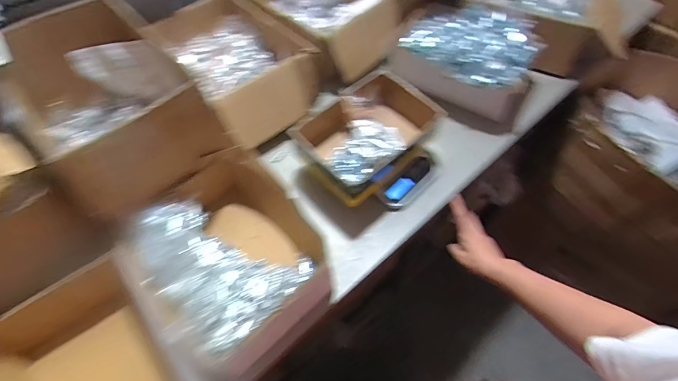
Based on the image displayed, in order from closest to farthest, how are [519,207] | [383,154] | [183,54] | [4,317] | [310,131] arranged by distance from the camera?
1. [4,317]
2. [383,154]
3. [310,131]
4. [183,54]
5. [519,207]

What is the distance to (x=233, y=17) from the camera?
0.865m

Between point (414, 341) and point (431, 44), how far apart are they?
50.86 inches

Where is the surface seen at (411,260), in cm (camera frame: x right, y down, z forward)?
(32.6, 31.4, 153.3)

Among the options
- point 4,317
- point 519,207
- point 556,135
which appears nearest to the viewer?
point 4,317

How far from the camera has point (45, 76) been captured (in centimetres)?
65.9

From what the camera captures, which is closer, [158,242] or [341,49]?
[158,242]

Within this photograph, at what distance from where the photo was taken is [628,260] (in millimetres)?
980

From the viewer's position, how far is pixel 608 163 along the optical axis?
2.921ft

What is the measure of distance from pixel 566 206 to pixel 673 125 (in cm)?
42.6

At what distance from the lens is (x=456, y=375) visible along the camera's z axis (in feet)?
4.877

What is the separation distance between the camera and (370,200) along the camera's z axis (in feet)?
2.203

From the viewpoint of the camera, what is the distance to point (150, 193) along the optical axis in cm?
67.3

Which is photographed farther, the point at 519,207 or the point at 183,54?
the point at 519,207

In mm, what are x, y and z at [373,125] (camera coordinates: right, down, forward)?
(67, -124, 668)

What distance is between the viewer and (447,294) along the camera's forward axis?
1.482 m

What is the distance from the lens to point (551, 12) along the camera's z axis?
969 millimetres

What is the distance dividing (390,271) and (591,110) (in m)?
0.971

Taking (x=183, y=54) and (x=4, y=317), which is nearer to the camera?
(x=4, y=317)

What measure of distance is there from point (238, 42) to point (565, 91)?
82.0cm

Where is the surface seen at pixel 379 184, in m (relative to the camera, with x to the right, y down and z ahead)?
(0.080, -0.011, 0.673)

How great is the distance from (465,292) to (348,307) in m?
0.533

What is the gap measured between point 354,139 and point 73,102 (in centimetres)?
54.4
